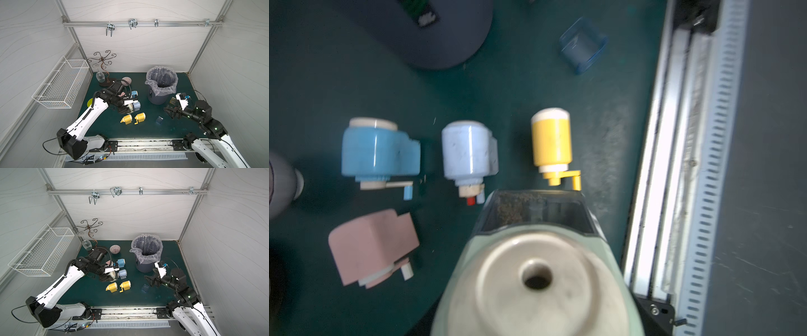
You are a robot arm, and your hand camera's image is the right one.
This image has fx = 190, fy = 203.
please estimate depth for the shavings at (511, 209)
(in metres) 0.086 metres
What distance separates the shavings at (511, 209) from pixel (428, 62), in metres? 0.297 metres
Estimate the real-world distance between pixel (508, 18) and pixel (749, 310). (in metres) 0.568 metres
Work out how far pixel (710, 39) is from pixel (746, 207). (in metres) 0.260 metres
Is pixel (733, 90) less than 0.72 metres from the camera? Yes
